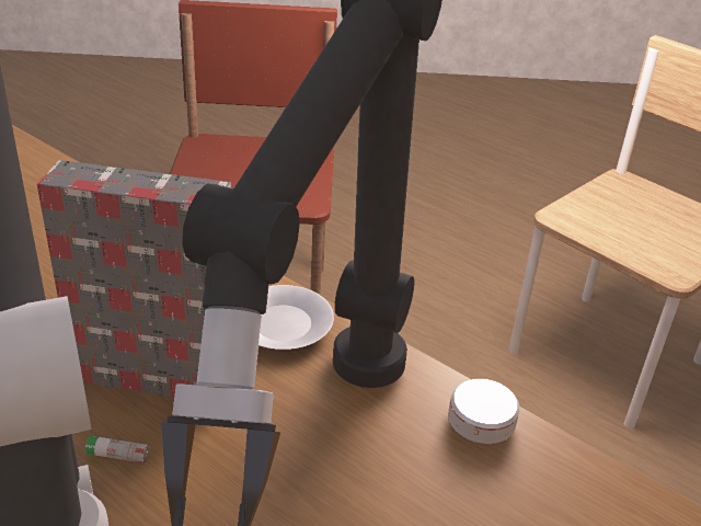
The spot at column 567, row 327 is at a depth of 2.554 m.
Relative to the camera, the box located at column 126, row 273 sits at a depth of 0.962 m.
Looking through the camera, the battery located at column 117, row 449 is about 0.968 m away.
